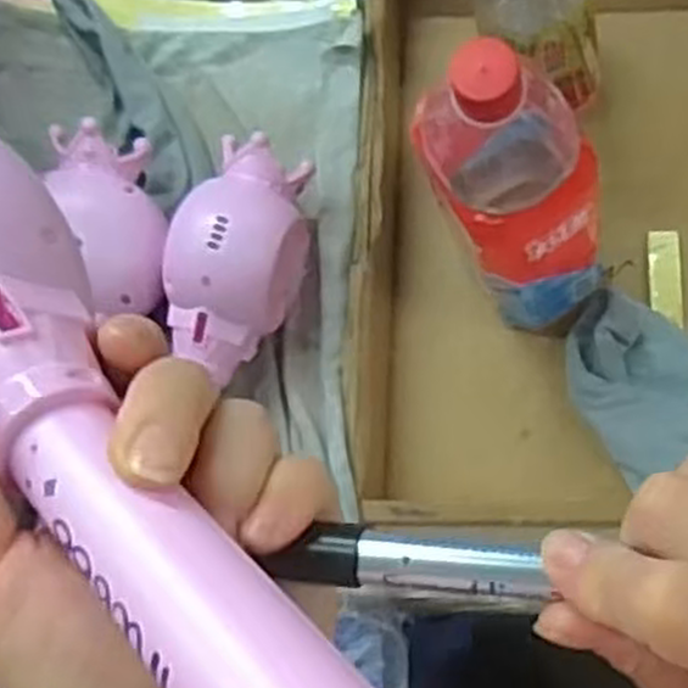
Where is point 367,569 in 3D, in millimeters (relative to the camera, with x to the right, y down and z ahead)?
(6, 57, 242)

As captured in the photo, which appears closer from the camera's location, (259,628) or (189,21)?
(259,628)

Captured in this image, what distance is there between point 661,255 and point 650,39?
145 millimetres

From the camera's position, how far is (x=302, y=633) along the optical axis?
19.8 cm

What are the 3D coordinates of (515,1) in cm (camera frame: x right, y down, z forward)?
(9.7, -18.6, 55.4)

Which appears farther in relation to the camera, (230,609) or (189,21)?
(189,21)

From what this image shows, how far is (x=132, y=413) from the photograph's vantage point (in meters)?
0.23

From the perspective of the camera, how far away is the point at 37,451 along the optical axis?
236 mm

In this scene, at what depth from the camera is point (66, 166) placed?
23.31 inches

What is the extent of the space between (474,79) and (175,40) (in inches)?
11.97

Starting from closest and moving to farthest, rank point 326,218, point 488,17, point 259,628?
1. point 259,628
2. point 488,17
3. point 326,218

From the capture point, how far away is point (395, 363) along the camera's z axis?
627 mm

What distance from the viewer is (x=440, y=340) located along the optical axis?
623mm

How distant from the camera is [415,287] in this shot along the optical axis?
63.8cm

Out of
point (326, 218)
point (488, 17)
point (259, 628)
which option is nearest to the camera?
point (259, 628)

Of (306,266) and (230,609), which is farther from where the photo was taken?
(306,266)

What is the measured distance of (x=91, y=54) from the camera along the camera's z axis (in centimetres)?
66.1

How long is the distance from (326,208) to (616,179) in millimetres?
186

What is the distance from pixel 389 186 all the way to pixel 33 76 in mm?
222

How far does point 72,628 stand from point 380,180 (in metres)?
0.44

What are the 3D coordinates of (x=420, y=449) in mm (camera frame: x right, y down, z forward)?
(49, 67, 604)

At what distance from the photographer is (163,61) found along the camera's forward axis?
2.196ft

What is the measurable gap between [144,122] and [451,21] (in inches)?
8.28
